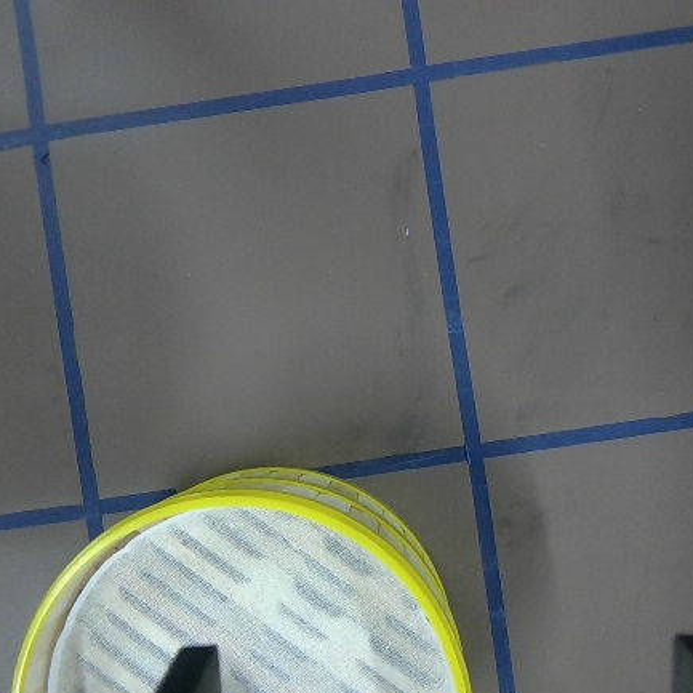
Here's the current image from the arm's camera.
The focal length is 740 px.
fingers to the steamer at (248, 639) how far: About 9.9 inches
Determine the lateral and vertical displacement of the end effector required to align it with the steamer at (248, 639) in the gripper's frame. Left by 3.3 inches and down by 3.7 inches
